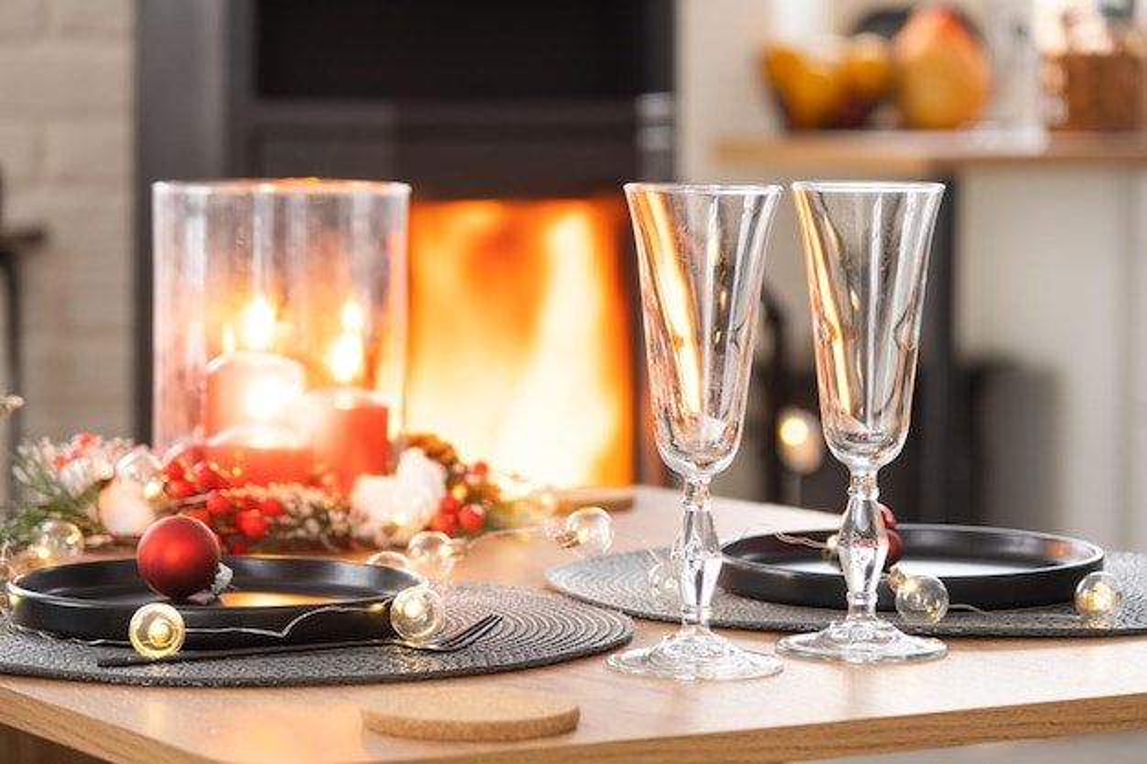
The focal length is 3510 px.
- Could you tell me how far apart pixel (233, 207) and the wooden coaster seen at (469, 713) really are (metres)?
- Approx. 0.65m.
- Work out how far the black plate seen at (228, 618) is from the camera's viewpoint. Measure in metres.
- Approx. 1.55m.
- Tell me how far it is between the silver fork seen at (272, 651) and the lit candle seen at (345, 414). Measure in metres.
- Approx. 0.45m.
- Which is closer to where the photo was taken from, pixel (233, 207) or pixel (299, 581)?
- Pixel (299, 581).
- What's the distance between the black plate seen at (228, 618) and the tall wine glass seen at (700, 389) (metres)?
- Approx. 0.23m.
